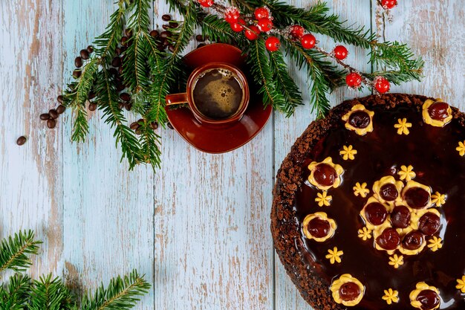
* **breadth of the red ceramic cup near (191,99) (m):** 0.078
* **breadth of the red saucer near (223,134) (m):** 0.142
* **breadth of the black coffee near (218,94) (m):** 0.066
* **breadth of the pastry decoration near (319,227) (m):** 0.040
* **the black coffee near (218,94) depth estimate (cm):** 95.8
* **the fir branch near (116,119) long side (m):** 0.127
